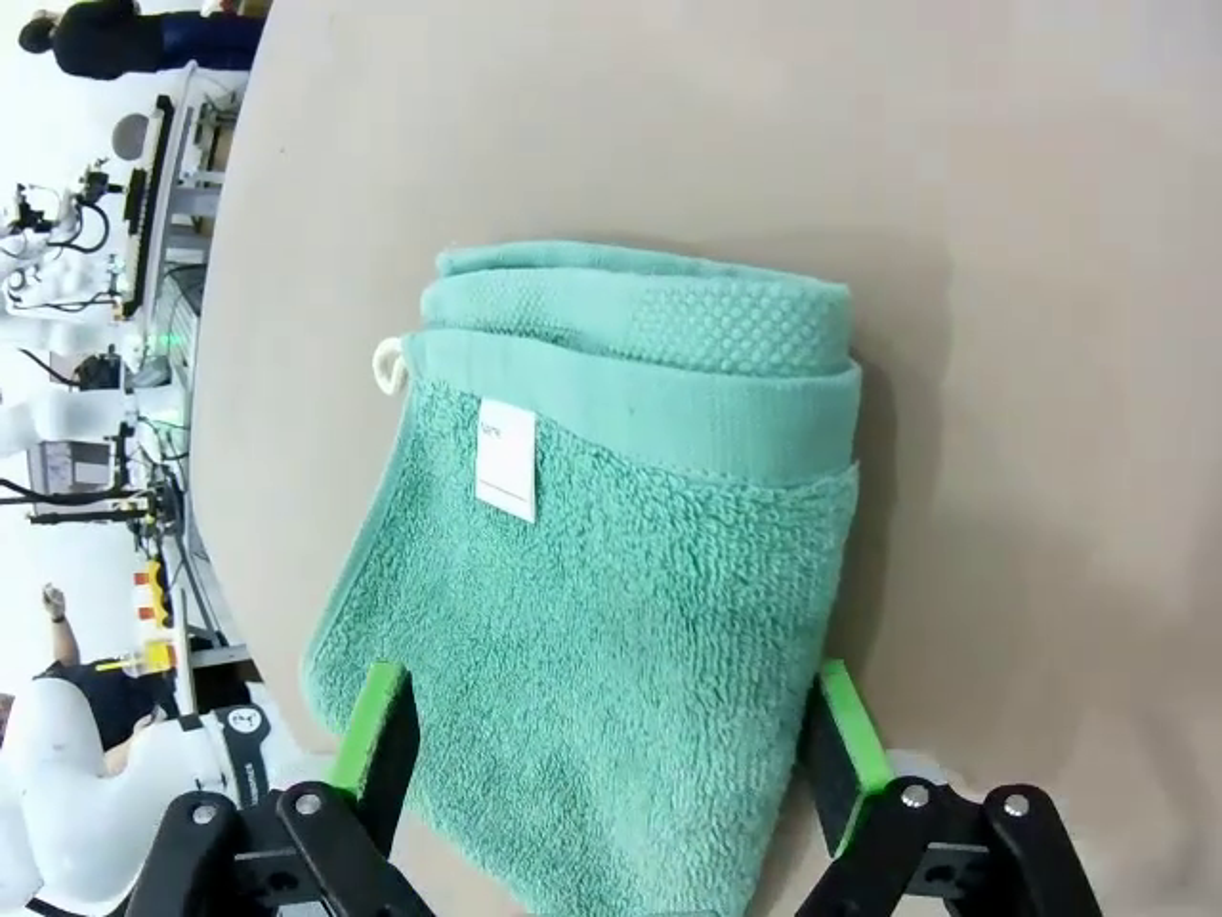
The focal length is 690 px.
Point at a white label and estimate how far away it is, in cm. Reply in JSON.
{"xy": [506, 428], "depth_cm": 18.8}
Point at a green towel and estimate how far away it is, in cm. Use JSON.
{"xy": [613, 654], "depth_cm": 14.8}
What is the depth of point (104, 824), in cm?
48.4
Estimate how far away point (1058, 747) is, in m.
0.108
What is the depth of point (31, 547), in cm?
210.9
